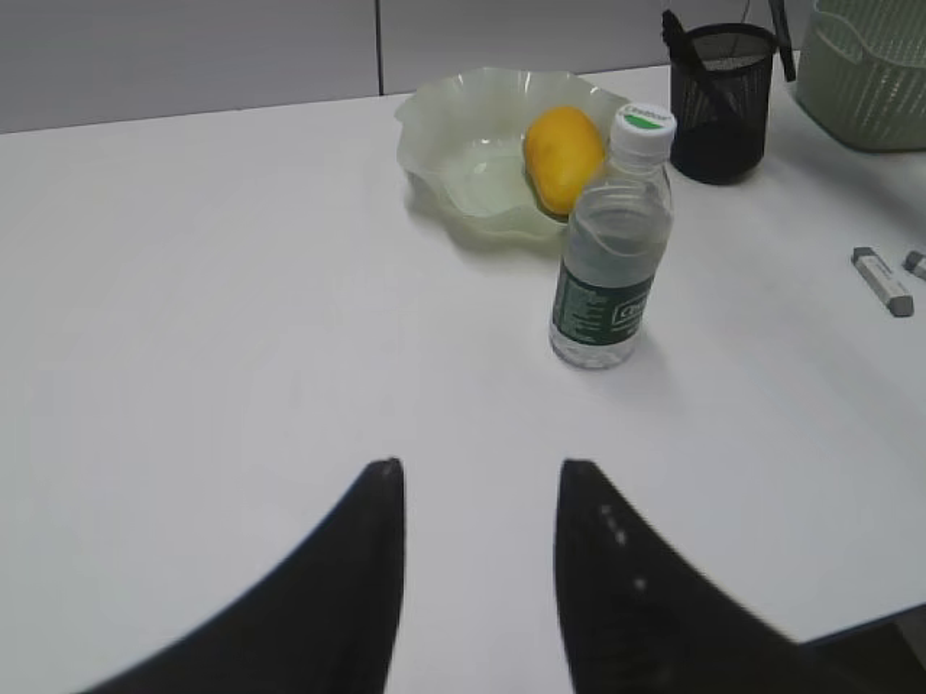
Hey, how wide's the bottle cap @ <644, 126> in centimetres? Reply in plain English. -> Looks like 3.1 centimeters.
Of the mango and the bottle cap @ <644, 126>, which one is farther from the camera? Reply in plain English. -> The mango, I'd say.
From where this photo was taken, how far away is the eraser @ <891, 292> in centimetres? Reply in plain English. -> Estimated at 51.4 centimeters.
